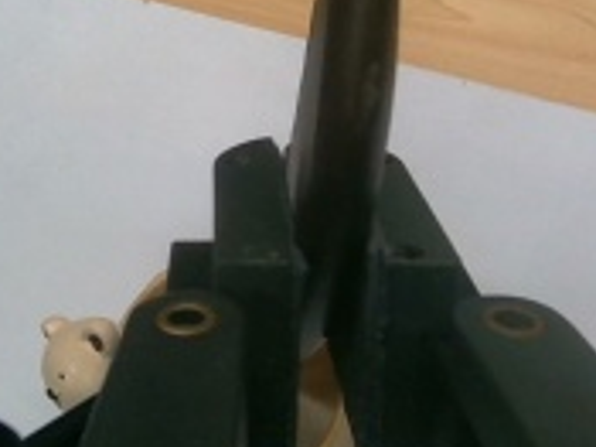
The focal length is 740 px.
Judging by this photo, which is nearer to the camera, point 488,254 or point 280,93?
point 488,254

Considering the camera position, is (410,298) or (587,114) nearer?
(410,298)

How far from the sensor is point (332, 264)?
86 mm

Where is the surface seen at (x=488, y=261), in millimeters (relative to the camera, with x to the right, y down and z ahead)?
(71, 14, 289)

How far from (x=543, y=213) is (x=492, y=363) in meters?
0.240

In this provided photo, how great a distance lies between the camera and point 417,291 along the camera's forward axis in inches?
3.10

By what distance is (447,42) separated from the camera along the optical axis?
0.377 meters

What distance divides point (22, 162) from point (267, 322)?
0.338m

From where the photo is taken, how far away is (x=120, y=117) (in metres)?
0.379

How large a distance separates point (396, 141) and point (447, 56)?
7.2 centimetres

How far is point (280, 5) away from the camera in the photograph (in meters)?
0.423

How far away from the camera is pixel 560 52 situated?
14.01 inches

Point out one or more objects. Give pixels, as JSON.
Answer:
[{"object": "dark spatula", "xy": [349, 49]}]

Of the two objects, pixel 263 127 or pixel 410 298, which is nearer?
pixel 410 298

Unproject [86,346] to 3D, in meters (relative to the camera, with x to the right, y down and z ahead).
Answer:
(-0.055, 0.032, 0.191)

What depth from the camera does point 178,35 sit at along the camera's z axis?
402 mm

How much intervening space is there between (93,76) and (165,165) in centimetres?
8.7

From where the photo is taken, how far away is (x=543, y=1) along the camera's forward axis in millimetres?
375
